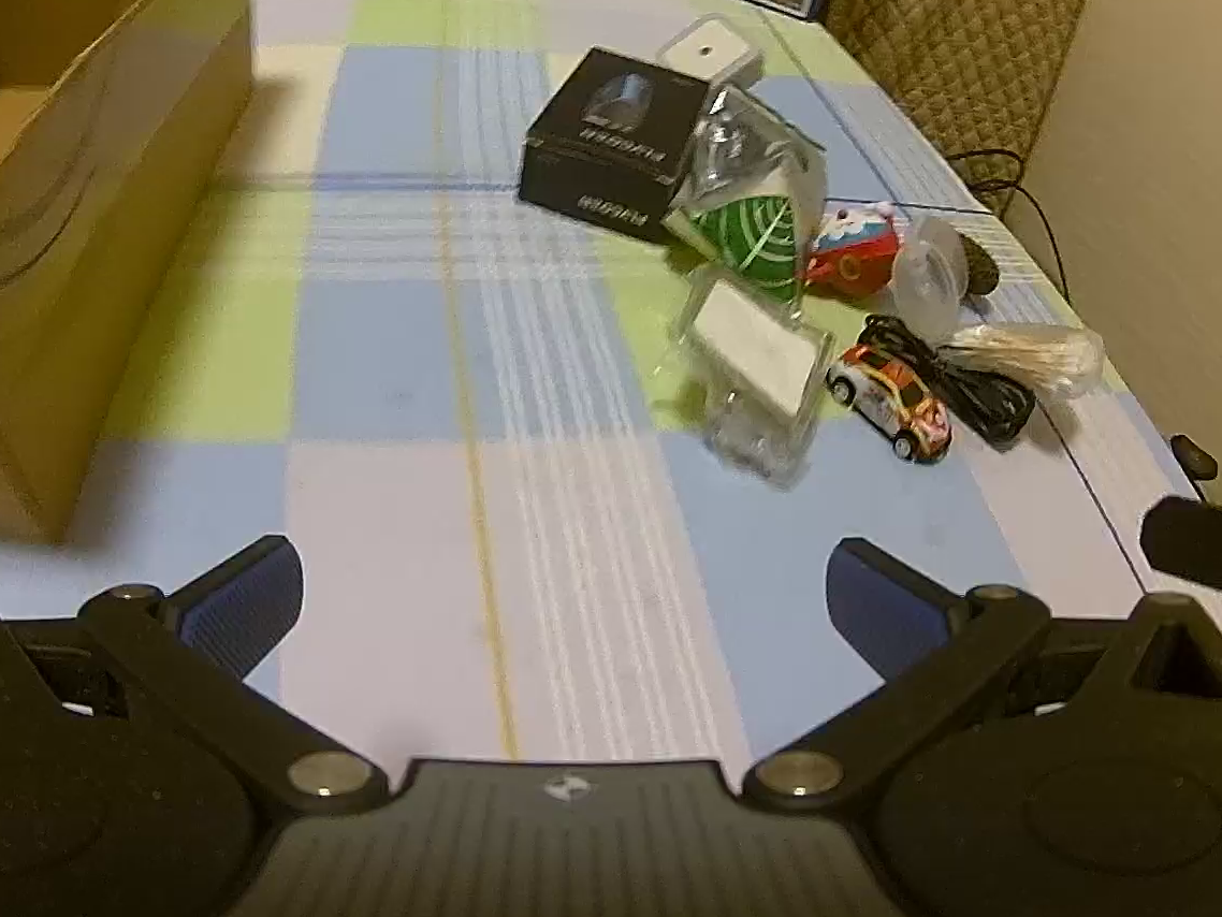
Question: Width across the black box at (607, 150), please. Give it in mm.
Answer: About 80 mm across.

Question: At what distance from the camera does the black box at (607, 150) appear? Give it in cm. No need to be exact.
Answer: The depth is 40 cm.

